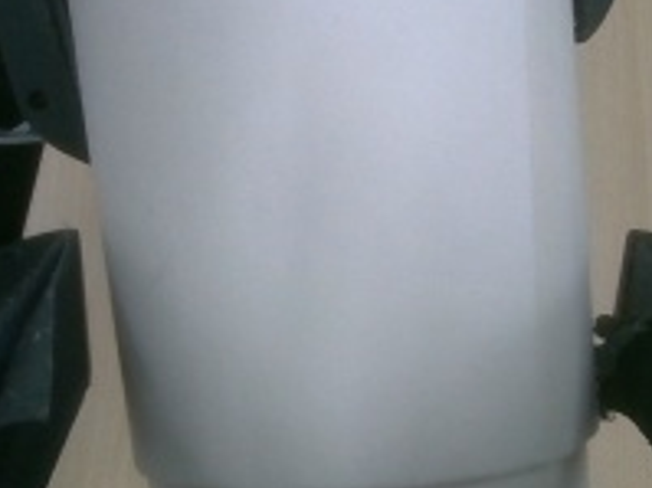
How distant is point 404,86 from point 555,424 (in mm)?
40

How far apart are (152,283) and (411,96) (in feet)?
0.110

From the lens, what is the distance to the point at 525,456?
0.077 meters

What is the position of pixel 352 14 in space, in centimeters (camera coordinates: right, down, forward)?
(0.2, -2.1, 6.5)

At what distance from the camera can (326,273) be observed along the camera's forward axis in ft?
0.227

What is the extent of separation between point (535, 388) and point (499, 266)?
14 mm

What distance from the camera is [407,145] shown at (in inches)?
2.67

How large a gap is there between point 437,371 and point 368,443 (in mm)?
10

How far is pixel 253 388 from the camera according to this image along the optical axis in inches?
2.87

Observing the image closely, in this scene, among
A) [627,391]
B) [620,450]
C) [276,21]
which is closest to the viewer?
[276,21]

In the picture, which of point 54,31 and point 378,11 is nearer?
point 378,11

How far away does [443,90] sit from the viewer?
6.8cm

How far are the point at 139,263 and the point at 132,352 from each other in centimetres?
1.1

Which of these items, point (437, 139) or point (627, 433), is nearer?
point (437, 139)

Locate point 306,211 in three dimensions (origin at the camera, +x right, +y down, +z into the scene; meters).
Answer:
(-0.002, -0.003, 0.068)

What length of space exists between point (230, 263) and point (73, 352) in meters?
0.024

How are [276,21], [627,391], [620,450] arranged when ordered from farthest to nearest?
[620,450], [627,391], [276,21]

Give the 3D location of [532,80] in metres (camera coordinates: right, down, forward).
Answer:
(0.021, -0.016, 0.072)

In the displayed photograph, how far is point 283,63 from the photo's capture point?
0.066 meters

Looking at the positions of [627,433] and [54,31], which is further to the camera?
[627,433]

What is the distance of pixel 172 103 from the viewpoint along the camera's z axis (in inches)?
2.76

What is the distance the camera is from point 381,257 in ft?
0.226

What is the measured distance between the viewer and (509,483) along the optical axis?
0.254 feet
